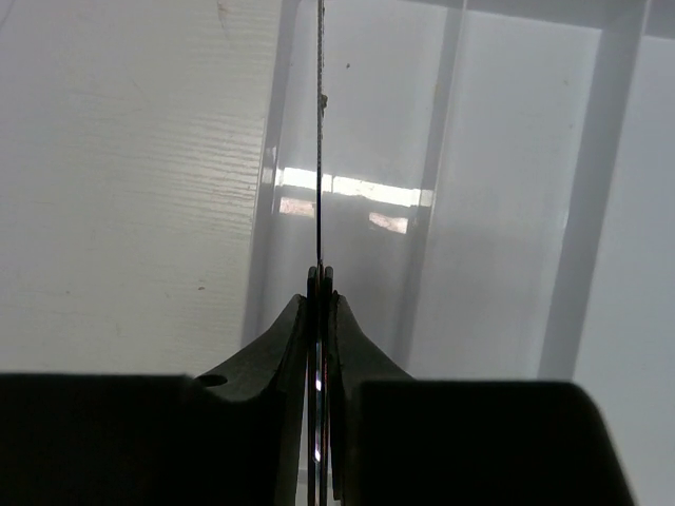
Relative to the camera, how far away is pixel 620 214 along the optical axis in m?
0.219

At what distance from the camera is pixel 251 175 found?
21.9 centimetres

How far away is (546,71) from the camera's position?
21.2 cm

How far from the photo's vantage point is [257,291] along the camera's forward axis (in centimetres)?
22.5

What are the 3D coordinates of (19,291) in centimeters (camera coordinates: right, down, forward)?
(-17.5, 1.8, 22.5)

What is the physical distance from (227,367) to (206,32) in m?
0.195

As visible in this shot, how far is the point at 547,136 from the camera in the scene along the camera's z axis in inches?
8.48

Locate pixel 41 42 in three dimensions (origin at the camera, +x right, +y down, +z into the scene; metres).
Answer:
(-0.153, -0.112, 0.211)

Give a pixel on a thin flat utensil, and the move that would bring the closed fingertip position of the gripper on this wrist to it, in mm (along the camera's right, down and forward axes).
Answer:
(319, 127), offset (-3, -85, 66)

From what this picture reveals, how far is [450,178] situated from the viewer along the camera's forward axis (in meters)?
0.218

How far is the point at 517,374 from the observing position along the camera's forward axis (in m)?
0.228

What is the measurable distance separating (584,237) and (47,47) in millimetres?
300

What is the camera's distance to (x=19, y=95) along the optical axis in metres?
0.214

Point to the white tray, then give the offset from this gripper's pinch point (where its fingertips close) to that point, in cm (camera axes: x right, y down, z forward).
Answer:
(448, 158), offset (6.5, -7.0, 6.8)

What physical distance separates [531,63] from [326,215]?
132mm
